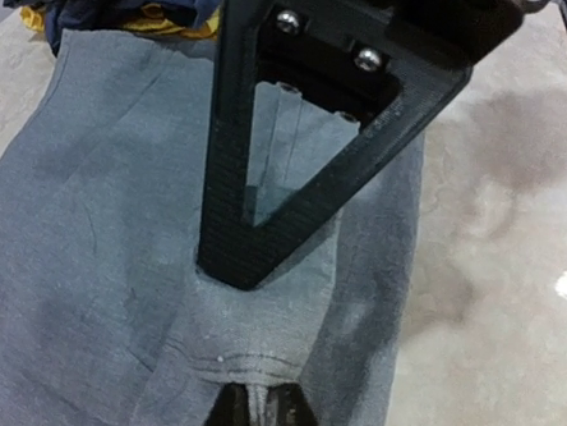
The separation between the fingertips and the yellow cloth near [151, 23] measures 37.5 centimetres.
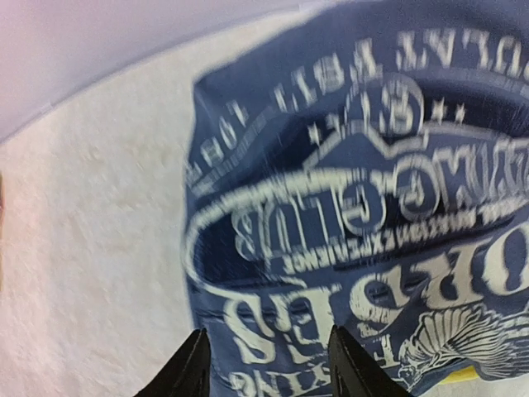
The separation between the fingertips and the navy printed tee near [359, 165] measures 8.0 centimetres.
